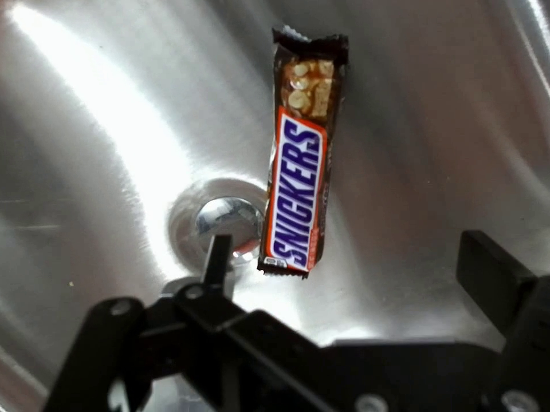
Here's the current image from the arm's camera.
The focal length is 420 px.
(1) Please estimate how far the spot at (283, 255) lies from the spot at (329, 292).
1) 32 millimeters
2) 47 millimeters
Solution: 2
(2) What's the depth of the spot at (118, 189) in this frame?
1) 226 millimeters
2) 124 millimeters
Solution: 1
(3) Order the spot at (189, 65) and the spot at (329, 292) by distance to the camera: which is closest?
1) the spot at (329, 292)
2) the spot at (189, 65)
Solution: 2
